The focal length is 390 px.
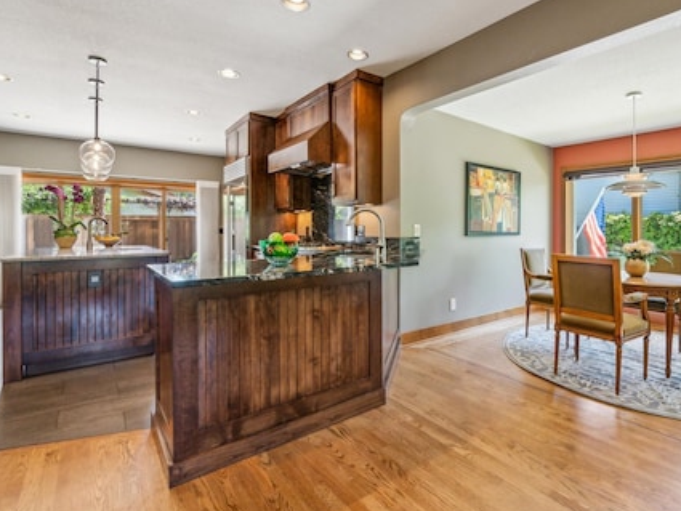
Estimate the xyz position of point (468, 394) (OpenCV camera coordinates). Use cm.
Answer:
(93, 98, 271)

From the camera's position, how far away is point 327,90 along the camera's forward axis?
12.1 feet

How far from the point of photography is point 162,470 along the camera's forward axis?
2.09 metres

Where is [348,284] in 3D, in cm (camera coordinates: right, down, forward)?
(8, 17, 246)

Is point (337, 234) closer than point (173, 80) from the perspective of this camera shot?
No

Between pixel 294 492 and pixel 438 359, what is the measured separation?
195 cm

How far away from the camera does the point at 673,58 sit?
8.15 feet

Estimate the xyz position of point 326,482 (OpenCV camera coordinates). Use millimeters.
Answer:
(-39, 1034, 1897)

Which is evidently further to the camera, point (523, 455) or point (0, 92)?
point (0, 92)

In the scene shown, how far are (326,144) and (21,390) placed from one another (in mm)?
2896

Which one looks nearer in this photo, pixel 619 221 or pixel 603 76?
pixel 603 76

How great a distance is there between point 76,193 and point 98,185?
11.9 ft

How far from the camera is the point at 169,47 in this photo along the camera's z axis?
10.3ft

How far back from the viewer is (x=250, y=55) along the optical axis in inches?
124

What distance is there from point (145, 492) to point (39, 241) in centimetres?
528

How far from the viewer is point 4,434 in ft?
8.36

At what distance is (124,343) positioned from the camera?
12.6ft

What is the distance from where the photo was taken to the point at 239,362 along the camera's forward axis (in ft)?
6.96

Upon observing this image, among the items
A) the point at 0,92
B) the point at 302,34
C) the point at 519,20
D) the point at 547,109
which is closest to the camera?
the point at 519,20

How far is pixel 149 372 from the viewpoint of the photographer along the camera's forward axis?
3.48 meters

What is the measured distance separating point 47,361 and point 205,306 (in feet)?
7.62

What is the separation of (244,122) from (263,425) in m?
3.82

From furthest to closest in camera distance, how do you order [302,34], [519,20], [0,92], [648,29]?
[0,92] → [302,34] → [519,20] → [648,29]
